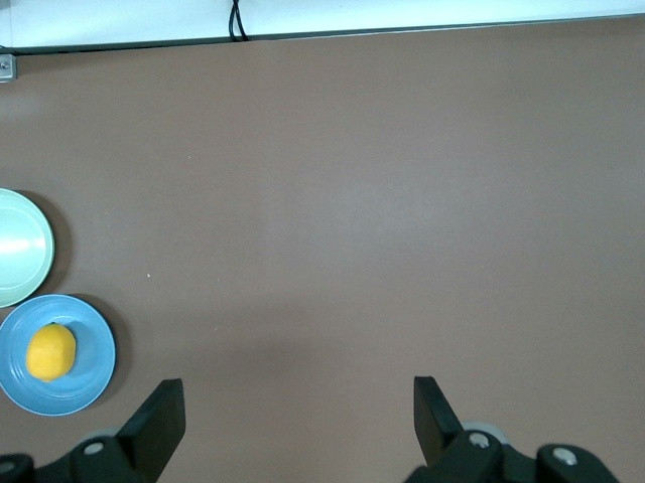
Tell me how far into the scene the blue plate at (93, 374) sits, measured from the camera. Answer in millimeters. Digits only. 641
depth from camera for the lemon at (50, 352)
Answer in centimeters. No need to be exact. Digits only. 60
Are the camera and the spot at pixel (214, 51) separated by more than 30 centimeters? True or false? true
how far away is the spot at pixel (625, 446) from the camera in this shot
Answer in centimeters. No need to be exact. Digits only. 64
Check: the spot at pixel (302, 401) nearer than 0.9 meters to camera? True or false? true
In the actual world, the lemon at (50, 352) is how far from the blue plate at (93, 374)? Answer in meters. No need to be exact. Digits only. 0.08
